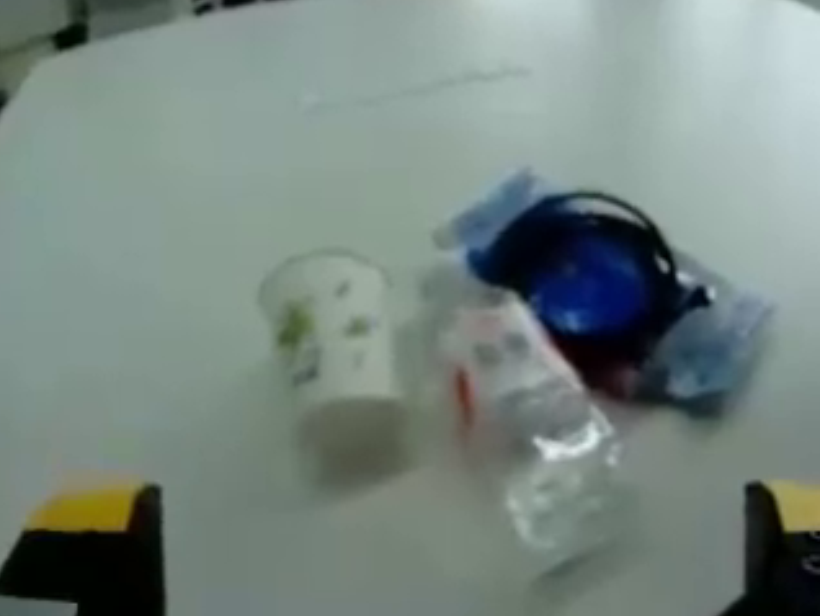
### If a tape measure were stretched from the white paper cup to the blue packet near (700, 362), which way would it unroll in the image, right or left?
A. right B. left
A.

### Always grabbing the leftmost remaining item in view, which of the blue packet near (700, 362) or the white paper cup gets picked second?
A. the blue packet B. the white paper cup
A.

